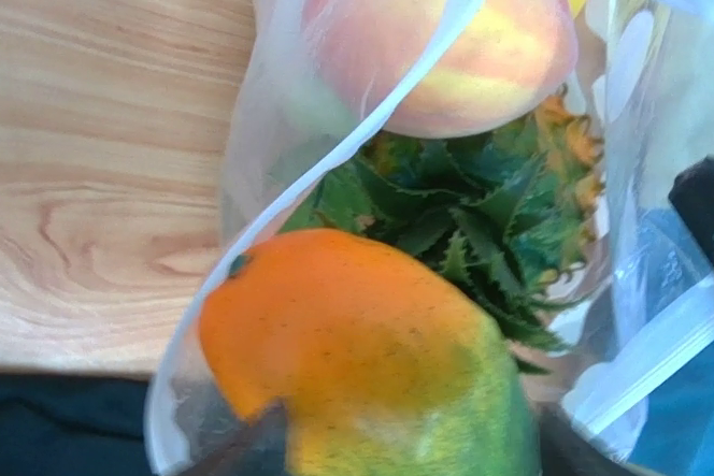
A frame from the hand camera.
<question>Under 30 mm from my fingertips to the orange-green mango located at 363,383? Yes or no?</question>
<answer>Yes</answer>
